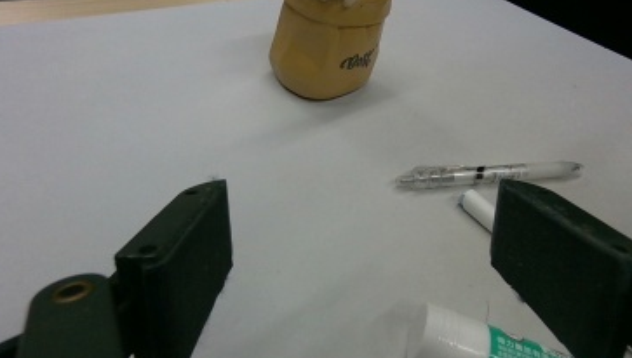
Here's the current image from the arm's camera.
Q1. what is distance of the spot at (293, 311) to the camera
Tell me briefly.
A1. Maybe 16.9 cm.

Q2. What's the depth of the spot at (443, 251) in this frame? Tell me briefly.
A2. Roughly 20.4 cm from the viewpoint.

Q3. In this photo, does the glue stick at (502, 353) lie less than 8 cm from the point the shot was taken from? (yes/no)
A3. No.

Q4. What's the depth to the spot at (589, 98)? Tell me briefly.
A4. Depth: 36.1 cm.

